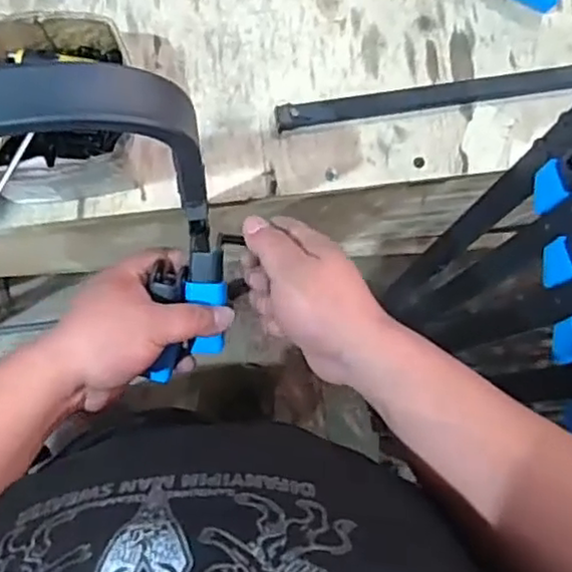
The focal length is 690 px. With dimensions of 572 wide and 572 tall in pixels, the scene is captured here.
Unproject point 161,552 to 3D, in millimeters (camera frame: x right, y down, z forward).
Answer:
(-52, 109, 281)

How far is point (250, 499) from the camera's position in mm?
316

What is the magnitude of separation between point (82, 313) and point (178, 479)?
0.155 m

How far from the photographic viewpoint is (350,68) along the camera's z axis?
2.166 ft

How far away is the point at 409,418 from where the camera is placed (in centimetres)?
41.4

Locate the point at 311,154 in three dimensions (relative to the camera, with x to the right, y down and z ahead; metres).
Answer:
(0.021, -0.125, 0.647)

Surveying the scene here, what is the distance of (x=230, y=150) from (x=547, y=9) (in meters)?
0.342

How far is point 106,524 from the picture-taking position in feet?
0.994

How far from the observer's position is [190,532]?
28.7 centimetres

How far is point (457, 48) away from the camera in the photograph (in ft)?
2.210

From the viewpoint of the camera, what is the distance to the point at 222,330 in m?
0.483

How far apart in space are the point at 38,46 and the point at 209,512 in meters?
0.467

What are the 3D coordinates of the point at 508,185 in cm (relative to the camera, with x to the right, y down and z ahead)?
(20.7, -9.7, 66.6)

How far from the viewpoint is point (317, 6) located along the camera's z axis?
66.3 cm

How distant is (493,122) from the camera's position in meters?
0.674

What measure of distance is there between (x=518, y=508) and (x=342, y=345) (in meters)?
0.131
